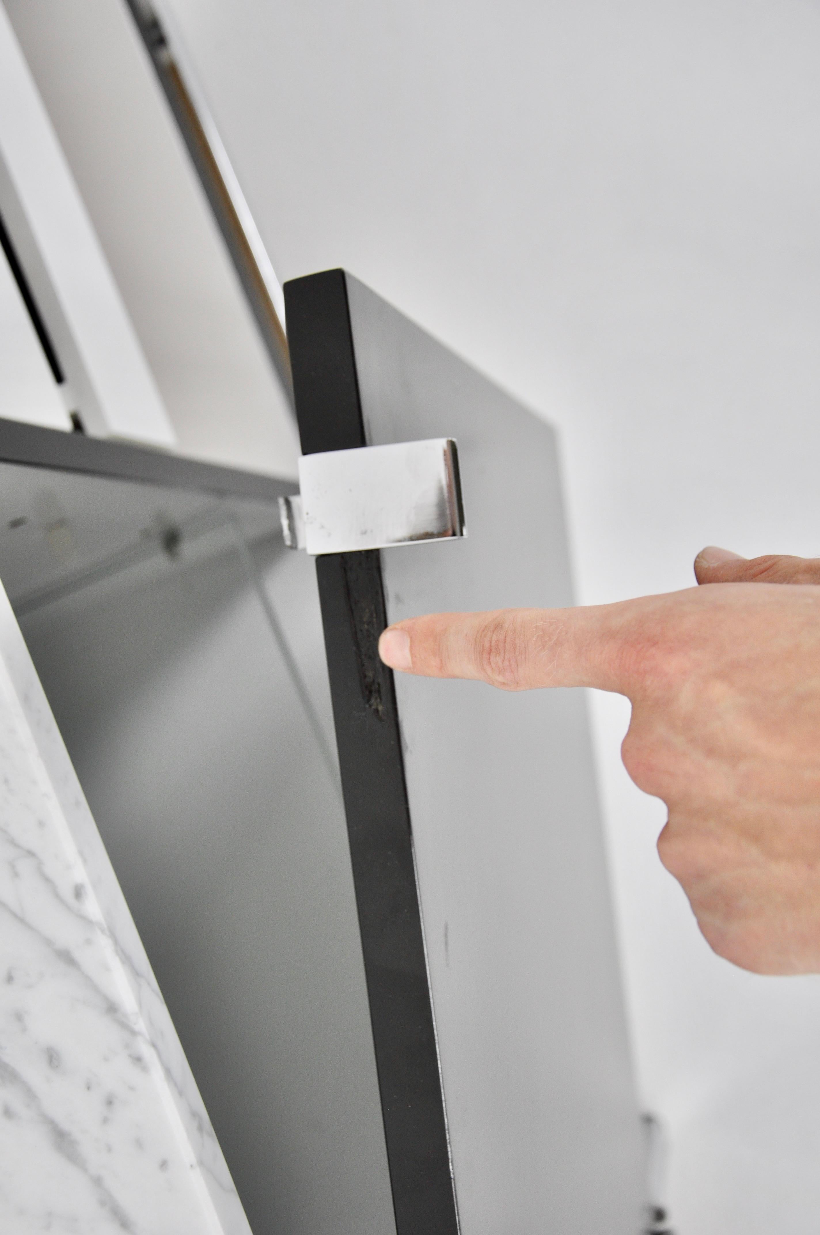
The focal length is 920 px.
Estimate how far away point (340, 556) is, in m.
0.273
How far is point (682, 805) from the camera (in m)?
0.249
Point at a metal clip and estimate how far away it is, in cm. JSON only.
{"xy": [376, 496], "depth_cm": 27.1}
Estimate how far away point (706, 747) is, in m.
0.241
